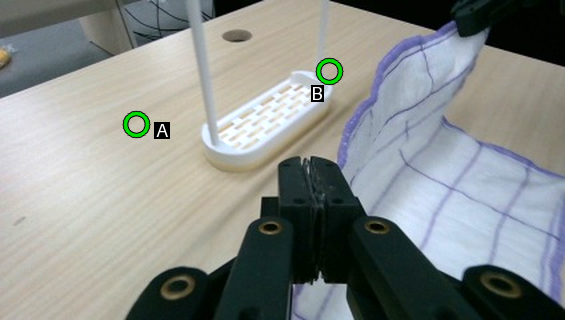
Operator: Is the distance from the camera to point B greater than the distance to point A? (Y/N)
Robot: Y.
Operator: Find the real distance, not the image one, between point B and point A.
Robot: Estimated: 25.5 centimeters.
